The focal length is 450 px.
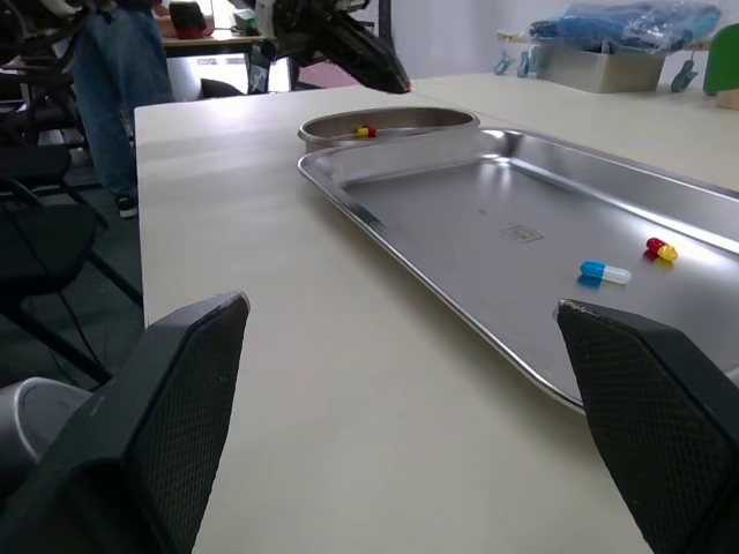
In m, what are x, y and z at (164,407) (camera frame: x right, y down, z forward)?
(-0.028, 0.018, 0.061)

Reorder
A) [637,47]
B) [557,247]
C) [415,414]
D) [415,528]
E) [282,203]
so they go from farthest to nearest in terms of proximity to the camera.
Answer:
[637,47] → [282,203] → [557,247] → [415,414] → [415,528]

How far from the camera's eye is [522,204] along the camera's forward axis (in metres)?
0.319

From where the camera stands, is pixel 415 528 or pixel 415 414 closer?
pixel 415 528

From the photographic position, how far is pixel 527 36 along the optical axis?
2.685ft

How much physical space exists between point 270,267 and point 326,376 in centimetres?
9.6

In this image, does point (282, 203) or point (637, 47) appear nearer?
point (282, 203)

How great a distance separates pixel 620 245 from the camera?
0.869 ft

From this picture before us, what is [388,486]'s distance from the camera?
0.133m

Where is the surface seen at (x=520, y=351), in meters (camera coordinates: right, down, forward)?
(0.053, 0.025, 0.155)

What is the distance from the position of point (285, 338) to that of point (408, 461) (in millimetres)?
79

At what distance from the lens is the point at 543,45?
0.801m

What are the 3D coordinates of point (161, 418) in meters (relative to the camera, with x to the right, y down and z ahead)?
(-0.028, 0.019, 0.060)

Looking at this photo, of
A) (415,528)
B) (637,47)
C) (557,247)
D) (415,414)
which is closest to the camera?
(415,528)

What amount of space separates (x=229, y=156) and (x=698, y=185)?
38.4 centimetres

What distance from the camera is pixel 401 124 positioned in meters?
0.491

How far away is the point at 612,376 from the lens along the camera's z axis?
0.081 metres

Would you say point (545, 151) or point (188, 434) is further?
point (545, 151)

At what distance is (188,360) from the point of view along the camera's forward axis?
70 mm

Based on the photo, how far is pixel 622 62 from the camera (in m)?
0.668

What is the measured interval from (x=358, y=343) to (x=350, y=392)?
1.14 inches

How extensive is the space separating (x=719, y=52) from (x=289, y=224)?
621 mm

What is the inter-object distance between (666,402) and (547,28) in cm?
86.7
